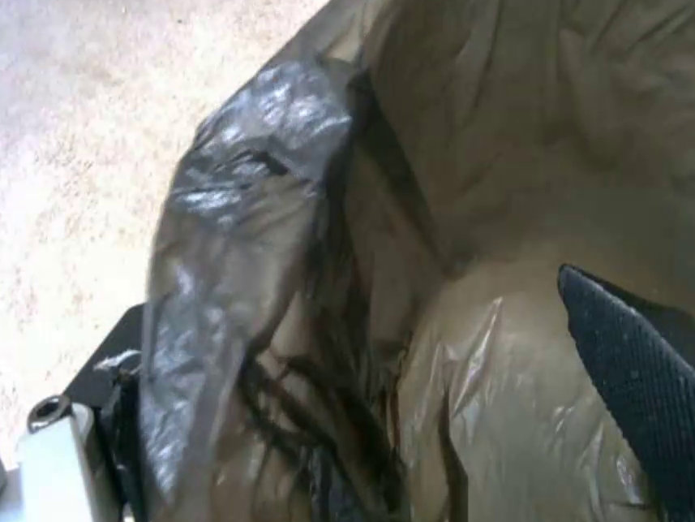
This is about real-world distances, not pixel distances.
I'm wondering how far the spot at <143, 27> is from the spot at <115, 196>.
174 millimeters.
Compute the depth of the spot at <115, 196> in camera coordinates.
371 millimeters.
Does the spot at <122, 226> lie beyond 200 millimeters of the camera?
Yes.
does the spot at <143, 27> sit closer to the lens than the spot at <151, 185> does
No.
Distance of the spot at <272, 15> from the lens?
448 millimeters.
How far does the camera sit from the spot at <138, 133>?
397 millimeters.
